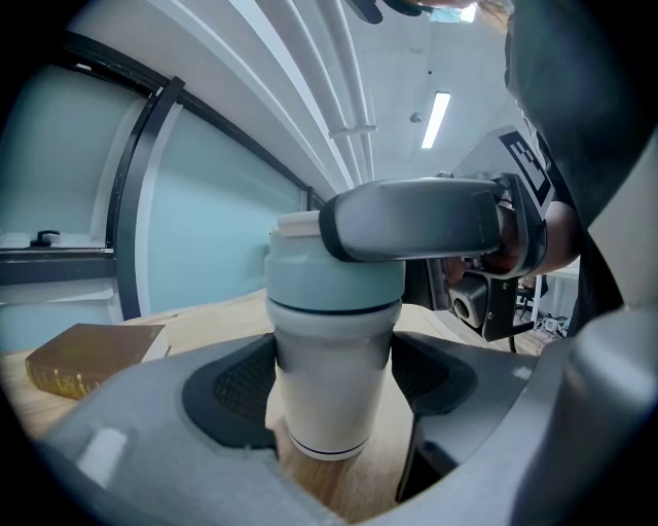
| pixel <376, 144> depth from viewpoint (meters) | 2.69 |
| pixel <279, 183> depth from viewpoint (meters) | 1.39 |
| pixel <219, 351> depth from viewpoint (meters) | 0.06 |
| pixel <325, 385> depth from viewpoint (meters) | 0.07 |
| pixel <402, 381> depth from viewpoint (meters) | 0.07 |
| pixel <404, 143> depth from viewpoint (meters) | 2.53 |
| lens-to-pixel <317, 202> distance (meters) | 2.21 |
